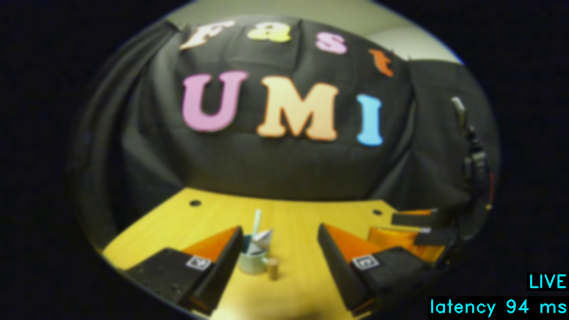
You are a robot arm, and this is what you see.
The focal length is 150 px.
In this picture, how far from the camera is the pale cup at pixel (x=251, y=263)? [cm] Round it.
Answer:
About 22 centimeters
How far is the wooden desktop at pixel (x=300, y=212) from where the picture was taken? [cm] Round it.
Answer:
About 57 centimeters
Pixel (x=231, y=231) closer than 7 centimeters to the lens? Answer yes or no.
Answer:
No
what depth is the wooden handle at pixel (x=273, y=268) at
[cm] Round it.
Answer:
About 20 centimeters
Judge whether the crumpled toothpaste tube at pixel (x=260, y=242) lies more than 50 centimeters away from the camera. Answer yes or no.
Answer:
No
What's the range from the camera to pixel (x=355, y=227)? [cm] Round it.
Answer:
About 46 centimeters
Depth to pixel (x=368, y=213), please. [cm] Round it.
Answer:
About 56 centimeters
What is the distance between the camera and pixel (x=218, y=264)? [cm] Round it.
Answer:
About 6 centimeters
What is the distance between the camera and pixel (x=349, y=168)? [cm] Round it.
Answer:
About 66 centimeters
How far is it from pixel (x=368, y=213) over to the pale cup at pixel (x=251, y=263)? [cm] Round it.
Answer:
About 57 centimeters
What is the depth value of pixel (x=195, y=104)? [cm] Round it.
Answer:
About 51 centimeters
